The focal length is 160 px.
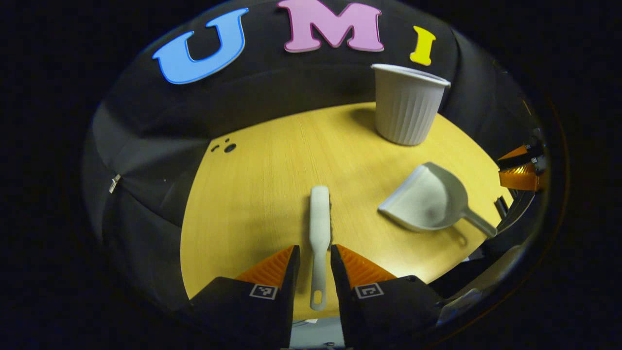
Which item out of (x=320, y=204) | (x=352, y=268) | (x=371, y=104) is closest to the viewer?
(x=352, y=268)

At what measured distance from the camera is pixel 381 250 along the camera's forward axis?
244 mm

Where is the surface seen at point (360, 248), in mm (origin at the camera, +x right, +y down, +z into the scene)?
(92, 146, 251)

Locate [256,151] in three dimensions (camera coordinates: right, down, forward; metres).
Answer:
(-0.172, -0.099, 0.469)

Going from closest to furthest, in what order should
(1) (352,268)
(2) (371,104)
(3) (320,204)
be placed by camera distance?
(1) (352,268), (3) (320,204), (2) (371,104)

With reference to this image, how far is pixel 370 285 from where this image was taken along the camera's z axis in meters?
0.07

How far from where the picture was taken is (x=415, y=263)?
0.21 m

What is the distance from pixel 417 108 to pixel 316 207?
365 mm

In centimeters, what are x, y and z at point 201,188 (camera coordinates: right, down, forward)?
(-32.2, 3.1, 37.7)

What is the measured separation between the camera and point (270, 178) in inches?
15.51

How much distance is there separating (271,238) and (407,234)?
0.919 feet

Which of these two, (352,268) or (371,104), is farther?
(371,104)

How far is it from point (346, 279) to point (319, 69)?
1.947ft

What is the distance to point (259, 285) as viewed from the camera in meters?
0.07

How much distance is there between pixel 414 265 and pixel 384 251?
0.08 metres

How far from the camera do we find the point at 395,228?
267 millimetres

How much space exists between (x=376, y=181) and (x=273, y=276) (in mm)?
321

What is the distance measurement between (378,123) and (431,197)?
0.958 ft

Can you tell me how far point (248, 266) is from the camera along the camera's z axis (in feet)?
0.79

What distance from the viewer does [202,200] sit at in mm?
347

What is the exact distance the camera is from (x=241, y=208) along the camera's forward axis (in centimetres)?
33.9

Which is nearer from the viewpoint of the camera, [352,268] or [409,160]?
[352,268]

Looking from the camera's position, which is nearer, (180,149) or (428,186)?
(428,186)
